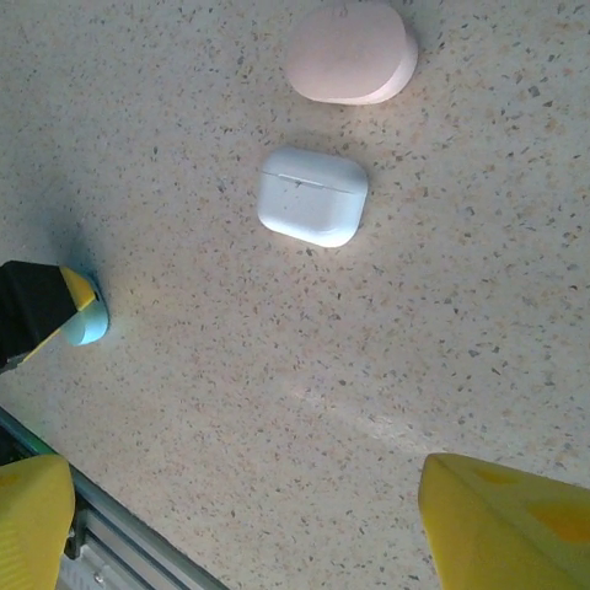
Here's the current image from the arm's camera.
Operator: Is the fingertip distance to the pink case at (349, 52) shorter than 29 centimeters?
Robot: Yes
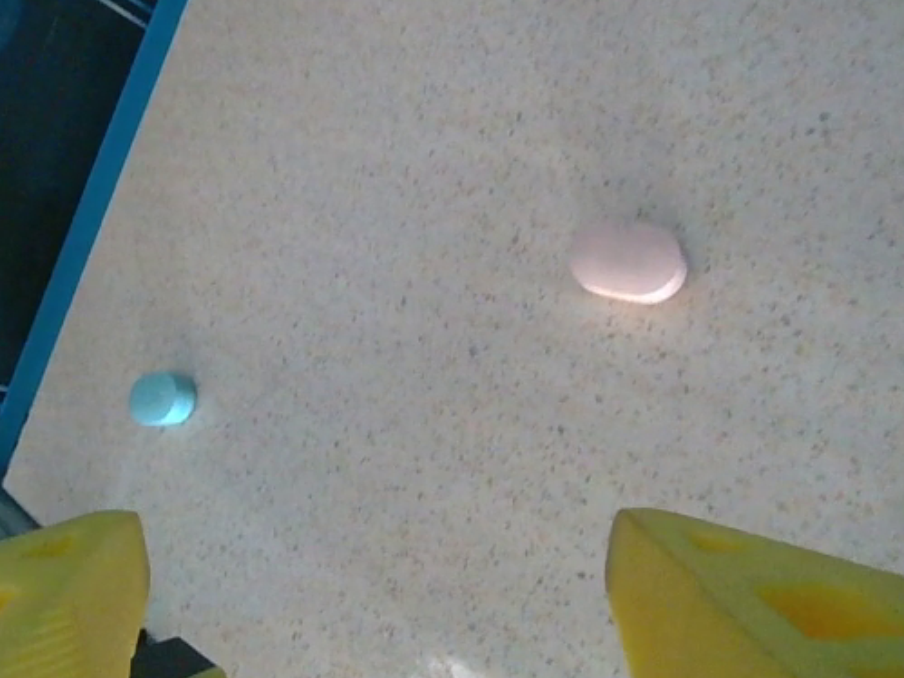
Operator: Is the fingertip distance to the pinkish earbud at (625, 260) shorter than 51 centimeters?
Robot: Yes
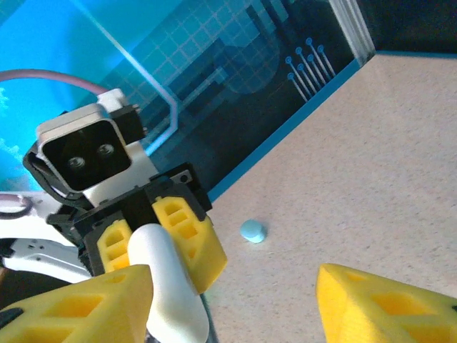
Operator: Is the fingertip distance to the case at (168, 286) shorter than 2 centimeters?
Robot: No
